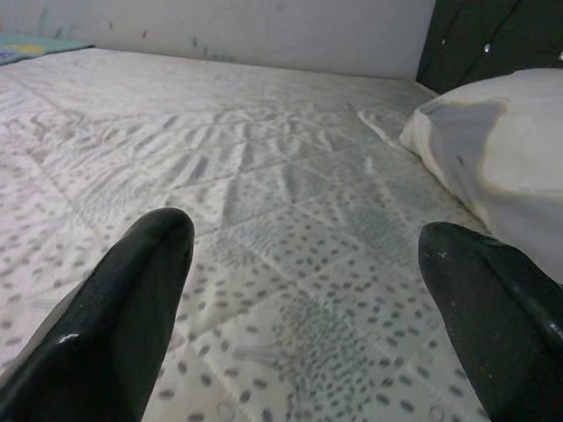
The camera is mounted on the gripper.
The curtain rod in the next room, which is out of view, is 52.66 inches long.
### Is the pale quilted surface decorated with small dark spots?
Yes, it is.

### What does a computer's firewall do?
A firewall monitors network traffic and blocks connections that its rules do not allow.

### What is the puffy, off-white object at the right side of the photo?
A pillow

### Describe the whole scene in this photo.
The view looks across a pale, quilted mattress-like surface patterned with small dark marks, with two dark gripper fingers in the foreground. An off-white pillow lies on the right near a dark panel, and a bit of teal material with some yellow shows at the top left. A light-coloured wall runs along the back.

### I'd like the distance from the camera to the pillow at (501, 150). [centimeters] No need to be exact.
38

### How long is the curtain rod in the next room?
The curtain rod is 52.66 inches long.

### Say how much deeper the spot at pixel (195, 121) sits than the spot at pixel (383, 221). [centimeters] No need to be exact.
24

